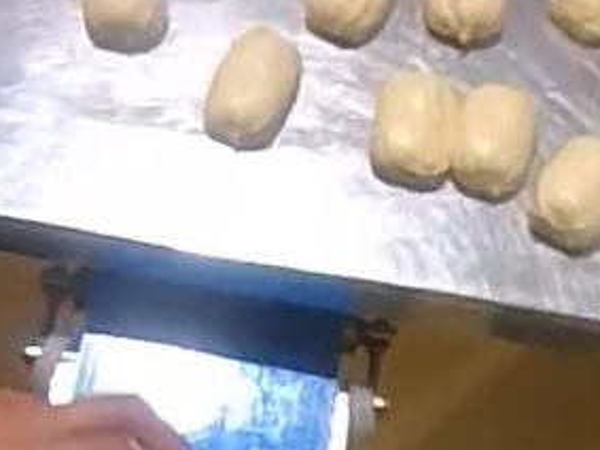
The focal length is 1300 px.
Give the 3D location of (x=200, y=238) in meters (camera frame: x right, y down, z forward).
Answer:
(-0.054, 0.007, 0.706)

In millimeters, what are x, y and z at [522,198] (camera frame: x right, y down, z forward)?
(120, -14, 715)

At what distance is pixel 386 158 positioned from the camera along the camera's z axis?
71.1 cm

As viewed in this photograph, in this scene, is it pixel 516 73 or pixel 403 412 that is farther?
pixel 403 412

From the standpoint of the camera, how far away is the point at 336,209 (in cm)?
71.7

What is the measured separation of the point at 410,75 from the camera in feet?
2.449

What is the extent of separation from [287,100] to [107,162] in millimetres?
106

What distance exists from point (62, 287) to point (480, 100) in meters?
0.276

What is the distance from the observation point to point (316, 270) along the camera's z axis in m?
0.704

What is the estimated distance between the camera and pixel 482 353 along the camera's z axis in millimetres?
1488

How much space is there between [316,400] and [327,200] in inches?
4.81

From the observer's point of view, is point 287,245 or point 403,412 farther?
point 403,412

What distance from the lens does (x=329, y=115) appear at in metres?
0.737

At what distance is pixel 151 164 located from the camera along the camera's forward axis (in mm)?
727

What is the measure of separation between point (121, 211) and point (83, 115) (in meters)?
0.064

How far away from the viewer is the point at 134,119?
2.427 ft

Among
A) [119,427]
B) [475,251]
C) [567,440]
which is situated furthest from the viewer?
[567,440]

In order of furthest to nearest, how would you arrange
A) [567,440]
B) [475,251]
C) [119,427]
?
1. [567,440]
2. [475,251]
3. [119,427]

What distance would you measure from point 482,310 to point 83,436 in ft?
0.859

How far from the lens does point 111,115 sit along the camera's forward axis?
74.0cm

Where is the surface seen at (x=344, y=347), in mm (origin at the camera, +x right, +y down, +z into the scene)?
(27, 75, 805)

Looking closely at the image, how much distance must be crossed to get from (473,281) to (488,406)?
0.807 meters

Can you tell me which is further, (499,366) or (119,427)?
(499,366)
